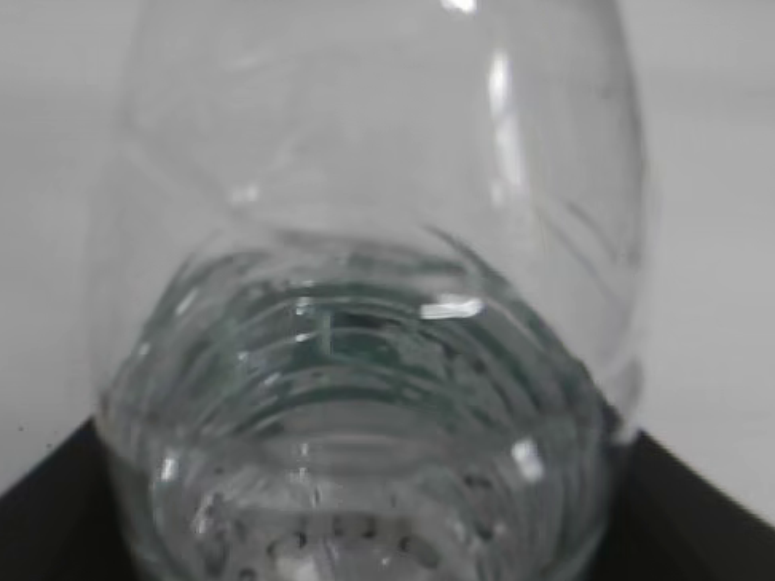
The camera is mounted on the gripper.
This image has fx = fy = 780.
Let me know the depth of the bottle at (367, 245). (Unit: centimeters)
roughly 27.8 cm
Looking at the image, how far left or right of the fingertips is the bottle at (367, 245)? (Unit: centimeters)
right 0.8 cm
